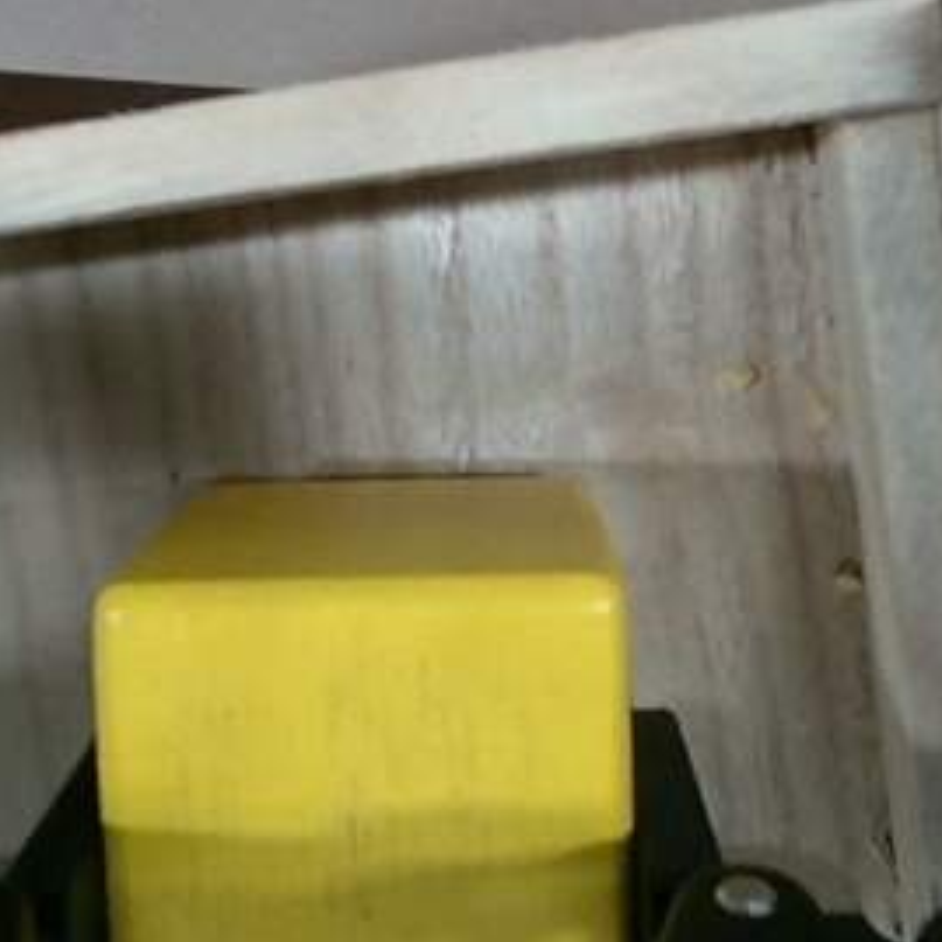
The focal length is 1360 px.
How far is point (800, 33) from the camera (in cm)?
12.0
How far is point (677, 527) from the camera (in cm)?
16.4
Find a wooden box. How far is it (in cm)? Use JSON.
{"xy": [807, 278], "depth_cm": 15.7}
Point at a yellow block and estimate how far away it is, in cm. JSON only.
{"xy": [365, 712], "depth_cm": 12.9}
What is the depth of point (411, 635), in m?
0.129
